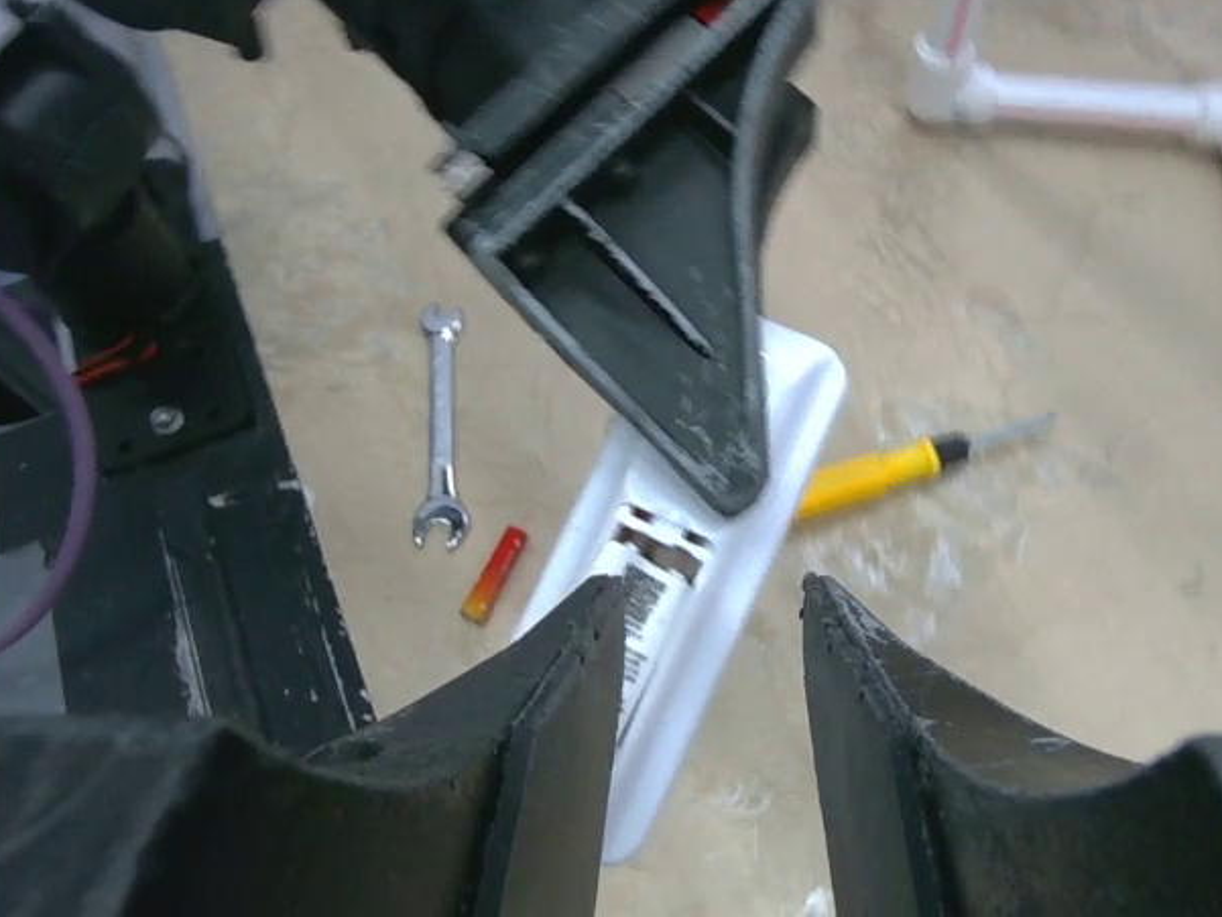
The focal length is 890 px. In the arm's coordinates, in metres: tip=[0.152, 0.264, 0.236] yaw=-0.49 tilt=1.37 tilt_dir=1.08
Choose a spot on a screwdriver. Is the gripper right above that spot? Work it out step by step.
Screwdriver: pixel (865, 478)
Where the gripper would land: (712, 697)
Offset right in the image ≈ 0.066 m
Offset up in the image ≈ 0.135 m
Image right, in the arm's axes = (cos(yaw), sin(yaw)) = (cos(-0.49), sin(-0.49)) = (0.882, -0.471)
Image up, in the arm's axes = (-sin(yaw), cos(yaw)) = (0.471, 0.882)
Move = offset right × image right + offset up × image up = 0.066 × (0.882, -0.471) + 0.135 × (0.471, 0.882) = (0.122, 0.088) m
Target = tip + move = (0.152, 0.264) + (0.122, 0.088) = (0.274, 0.352) m
Length of the move = √(0.122² + 0.088²) = 0.150 m
Lined up (within 0.02 m)? 0.150 ≥ 0.02, so no
